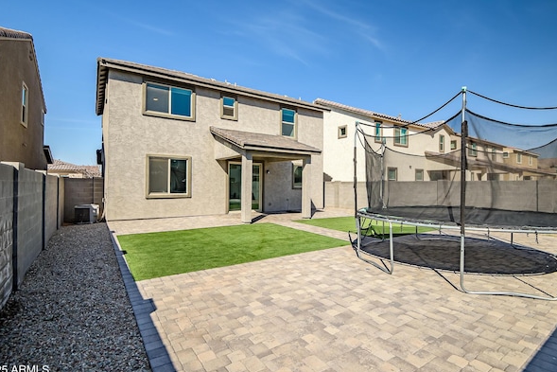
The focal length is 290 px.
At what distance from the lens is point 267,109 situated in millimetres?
15277

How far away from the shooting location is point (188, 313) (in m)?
3.64

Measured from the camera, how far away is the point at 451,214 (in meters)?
5.76

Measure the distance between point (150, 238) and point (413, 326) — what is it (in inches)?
289

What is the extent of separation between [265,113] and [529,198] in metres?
11.9

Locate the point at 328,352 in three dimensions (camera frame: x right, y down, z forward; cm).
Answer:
(48, 160, 276)

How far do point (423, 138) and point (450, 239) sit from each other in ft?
10.3

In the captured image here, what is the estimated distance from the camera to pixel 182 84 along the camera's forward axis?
41.9ft

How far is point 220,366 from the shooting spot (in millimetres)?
2564

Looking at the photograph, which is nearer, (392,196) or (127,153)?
(392,196)

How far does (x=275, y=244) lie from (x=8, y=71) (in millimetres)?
10638

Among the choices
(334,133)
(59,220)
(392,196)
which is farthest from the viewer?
(334,133)

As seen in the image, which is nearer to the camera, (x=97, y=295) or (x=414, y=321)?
(x=414, y=321)

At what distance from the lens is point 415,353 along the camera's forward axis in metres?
2.73

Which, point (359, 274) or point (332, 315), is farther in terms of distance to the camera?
point (359, 274)

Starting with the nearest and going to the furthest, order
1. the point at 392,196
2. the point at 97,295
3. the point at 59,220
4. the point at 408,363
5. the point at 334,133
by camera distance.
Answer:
the point at 408,363
the point at 97,295
the point at 392,196
the point at 59,220
the point at 334,133

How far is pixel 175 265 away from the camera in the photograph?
5.76m

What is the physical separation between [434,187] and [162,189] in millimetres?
10279

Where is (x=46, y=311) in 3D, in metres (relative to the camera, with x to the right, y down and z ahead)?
(-2.93, 1.59, 3.69)

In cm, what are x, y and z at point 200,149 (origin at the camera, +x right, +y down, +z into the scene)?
(-357, -169, 1316)

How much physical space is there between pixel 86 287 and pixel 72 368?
241 centimetres

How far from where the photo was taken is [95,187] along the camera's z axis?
39.7ft

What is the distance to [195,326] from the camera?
131 inches
